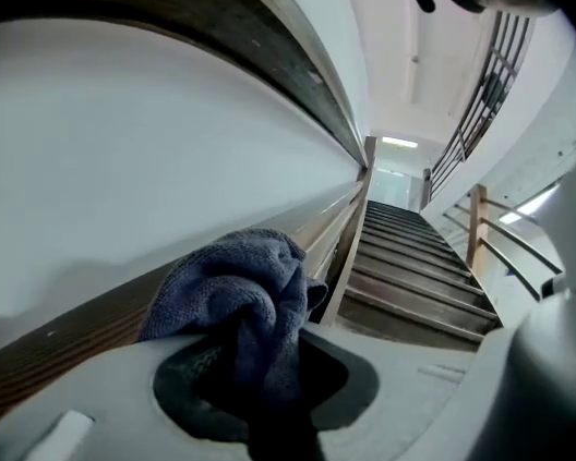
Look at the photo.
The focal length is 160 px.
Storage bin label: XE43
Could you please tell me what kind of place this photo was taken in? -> It was taken indoors in a stairwell, beside a white wall with wooden rails.
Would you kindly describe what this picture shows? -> A wide-angle view shows a dark blue cloth held in front of a wooden handrail, with a staircase, white walls, railings and ceiling lights beyond.
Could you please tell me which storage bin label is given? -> The label is XE43.
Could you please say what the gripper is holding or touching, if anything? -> The gripper is holding a crumpled dark blue cloth against a wooden rail.
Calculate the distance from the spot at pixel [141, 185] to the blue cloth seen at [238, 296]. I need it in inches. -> approximately 4.3 in
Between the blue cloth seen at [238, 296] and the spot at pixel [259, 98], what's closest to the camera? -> the blue cloth seen at [238, 296]
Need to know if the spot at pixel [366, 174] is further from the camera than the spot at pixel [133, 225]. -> yes
